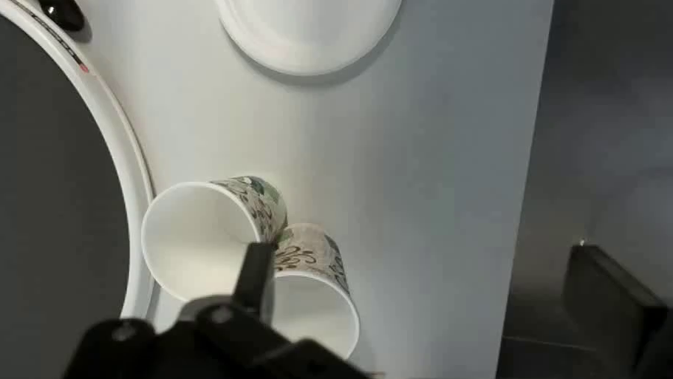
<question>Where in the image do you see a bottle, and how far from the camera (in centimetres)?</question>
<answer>can't see any bottle</answer>
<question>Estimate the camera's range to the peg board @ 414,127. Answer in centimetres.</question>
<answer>peg board not visible</answer>
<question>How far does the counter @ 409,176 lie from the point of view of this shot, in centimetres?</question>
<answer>45.1</answer>
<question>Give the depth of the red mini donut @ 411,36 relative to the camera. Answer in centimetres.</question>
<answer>red mini donut not found</answer>
